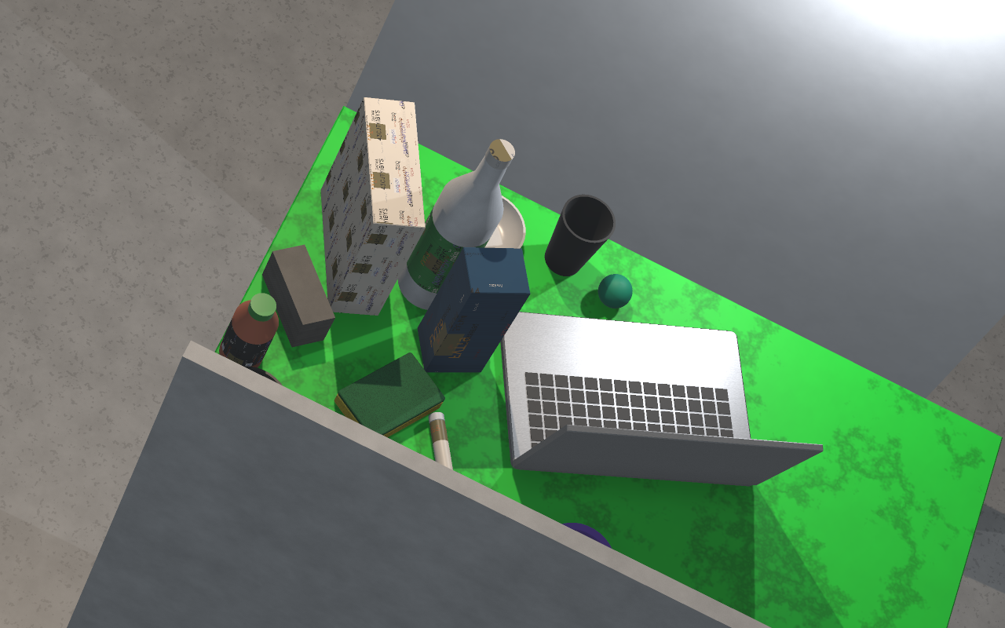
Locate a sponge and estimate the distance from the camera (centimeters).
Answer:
(391,396), 307.0 centimeters

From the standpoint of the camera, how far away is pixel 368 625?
2.789 m

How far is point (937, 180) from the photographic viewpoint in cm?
351.7

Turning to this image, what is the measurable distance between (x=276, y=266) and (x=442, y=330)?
20.9 centimetres

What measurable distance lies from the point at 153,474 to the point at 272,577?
0.182 metres

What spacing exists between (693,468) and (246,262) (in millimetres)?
1221

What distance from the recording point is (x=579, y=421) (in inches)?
123.89

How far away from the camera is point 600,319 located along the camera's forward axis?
323.4cm

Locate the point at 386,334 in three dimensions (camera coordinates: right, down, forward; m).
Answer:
(-0.139, 0.024, 3.140)

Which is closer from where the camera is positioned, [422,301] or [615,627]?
[615,627]

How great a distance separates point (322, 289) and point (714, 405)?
512 mm

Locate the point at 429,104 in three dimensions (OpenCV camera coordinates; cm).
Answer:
(-10.5, -30.1, 376.0)

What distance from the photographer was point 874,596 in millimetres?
3168

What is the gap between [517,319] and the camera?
3193 millimetres

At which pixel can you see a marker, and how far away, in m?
[440,439], 3.070 m

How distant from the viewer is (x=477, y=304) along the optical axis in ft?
9.836

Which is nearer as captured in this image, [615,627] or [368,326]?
[615,627]

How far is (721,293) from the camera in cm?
386.6

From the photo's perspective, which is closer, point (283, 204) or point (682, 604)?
point (682, 604)
